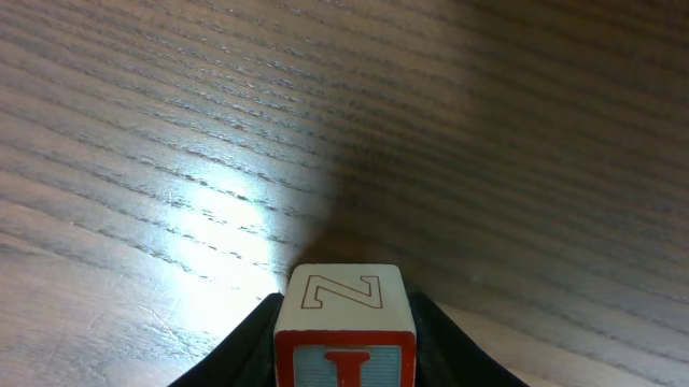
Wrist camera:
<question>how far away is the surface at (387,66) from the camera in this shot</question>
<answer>Roughly 9 cm.</answer>
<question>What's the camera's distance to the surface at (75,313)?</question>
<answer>Roughly 11 cm.</answer>
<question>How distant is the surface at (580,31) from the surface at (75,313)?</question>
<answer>Roughly 16 cm.</answer>
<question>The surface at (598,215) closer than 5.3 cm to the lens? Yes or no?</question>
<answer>No.</answer>
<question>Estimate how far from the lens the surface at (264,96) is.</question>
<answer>Roughly 9 cm.</answer>
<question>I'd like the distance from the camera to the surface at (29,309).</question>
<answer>Roughly 11 cm.</answer>
